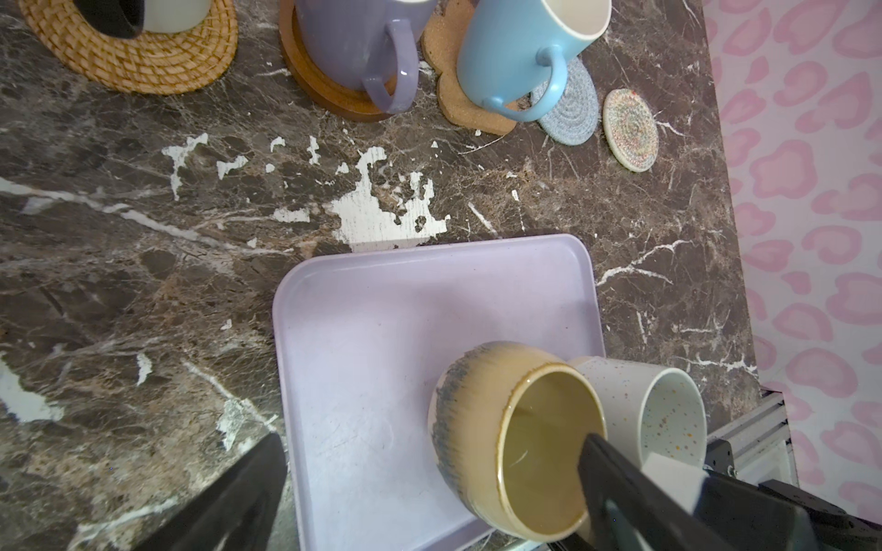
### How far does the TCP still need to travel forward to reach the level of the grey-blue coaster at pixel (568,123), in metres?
0.320

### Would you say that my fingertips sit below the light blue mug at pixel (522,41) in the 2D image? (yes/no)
Yes.

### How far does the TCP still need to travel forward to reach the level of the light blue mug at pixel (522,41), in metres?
0.199

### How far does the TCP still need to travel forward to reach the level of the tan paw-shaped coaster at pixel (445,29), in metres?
0.294

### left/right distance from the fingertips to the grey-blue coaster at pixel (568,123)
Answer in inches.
right 6.4

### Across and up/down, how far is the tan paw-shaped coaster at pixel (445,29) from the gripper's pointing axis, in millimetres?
right 20, up 151

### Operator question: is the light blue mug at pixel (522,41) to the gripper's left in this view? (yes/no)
No.

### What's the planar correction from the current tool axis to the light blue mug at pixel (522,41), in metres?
right 0.068, up 0.128

